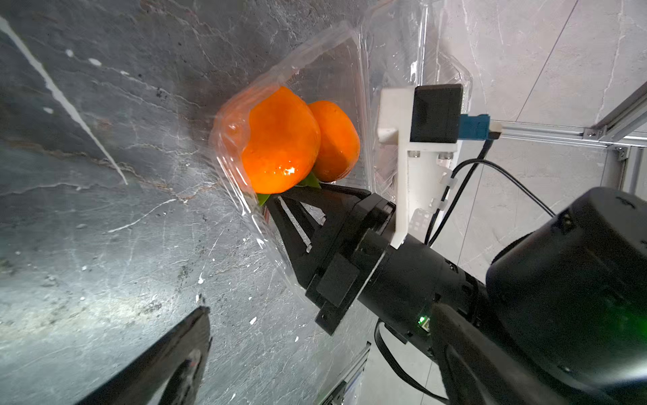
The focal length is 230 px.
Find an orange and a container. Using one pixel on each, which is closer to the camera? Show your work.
Orange: pixel (281, 149), depth ≈ 12.3 cm
Container: pixel (387, 37), depth ≈ 32.5 cm
Depths: 12.3 < 32.5
Answer: orange
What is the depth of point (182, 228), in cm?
14.2
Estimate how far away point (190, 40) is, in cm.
12.2
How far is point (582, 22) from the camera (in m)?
0.369
